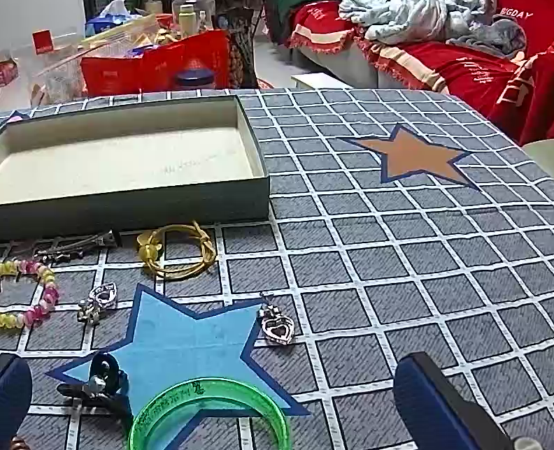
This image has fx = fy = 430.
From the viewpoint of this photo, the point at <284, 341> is 23.5 centimetres away.
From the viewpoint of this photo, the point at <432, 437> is 8.6 centimetres away.
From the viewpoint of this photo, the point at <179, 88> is 88.7 centimetres away.
